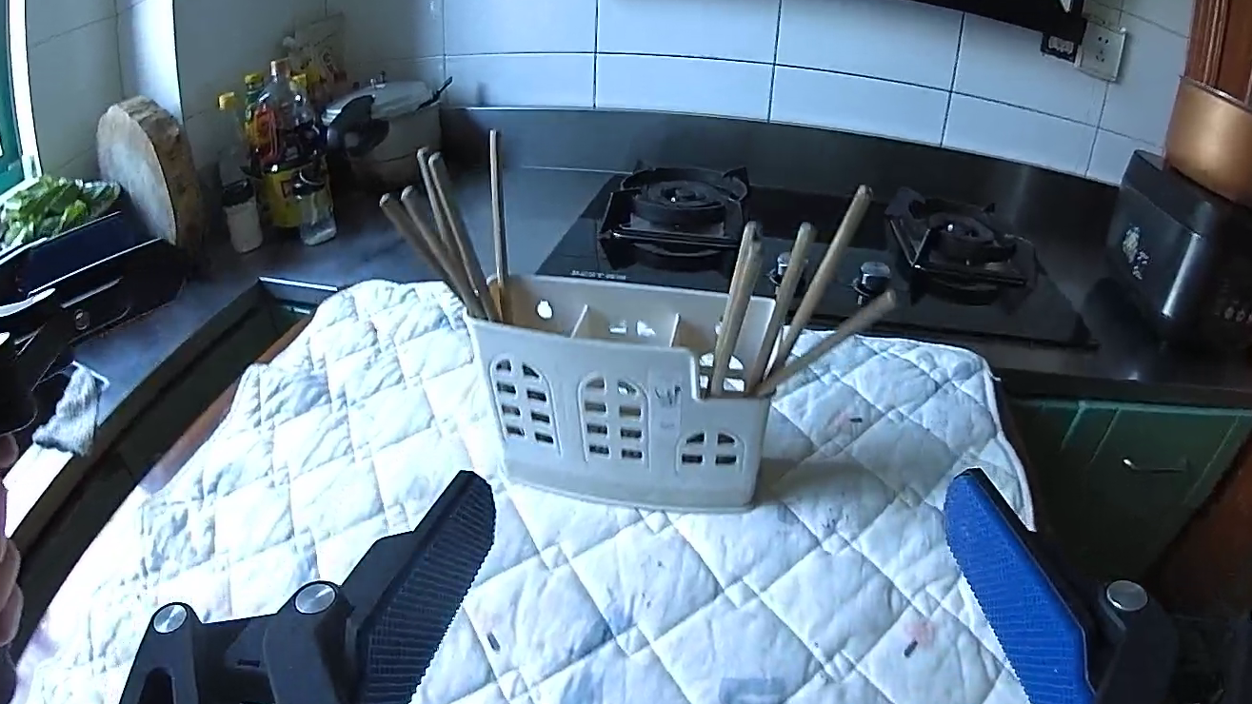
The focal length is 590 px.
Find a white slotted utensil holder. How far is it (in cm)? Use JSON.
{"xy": [598, 374], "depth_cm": 33.8}
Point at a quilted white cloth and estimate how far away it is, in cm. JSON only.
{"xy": [777, 700], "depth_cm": 27.9}
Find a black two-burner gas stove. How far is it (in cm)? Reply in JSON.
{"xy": [967, 275], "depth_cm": 78.2}
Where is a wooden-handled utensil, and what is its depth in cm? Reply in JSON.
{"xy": [851, 220], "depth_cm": 28.5}
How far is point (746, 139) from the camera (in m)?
1.027
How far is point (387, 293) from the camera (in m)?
0.611
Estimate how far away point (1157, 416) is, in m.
0.623
